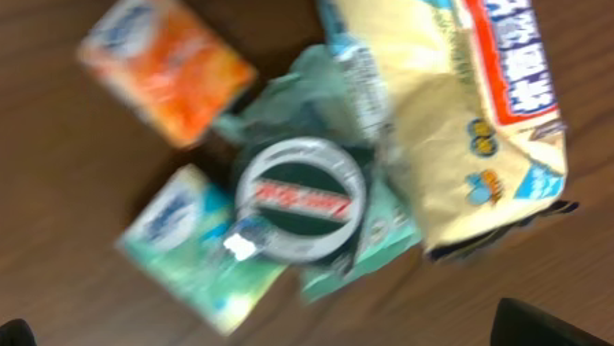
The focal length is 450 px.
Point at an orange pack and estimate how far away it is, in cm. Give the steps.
Position in the image: (154, 55)
Opposite edges: (109, 12), (219, 113)
Size in pixels = √((219 - 109)² + (113 - 12)²) = 149 px
True size ≈ 7.4 cm
Depth = focal length × true size / size in pixels = 450 × 7.4 / 149 = 22.3 cm
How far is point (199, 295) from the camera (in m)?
0.225
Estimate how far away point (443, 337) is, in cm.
26.8
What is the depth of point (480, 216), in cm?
20.1
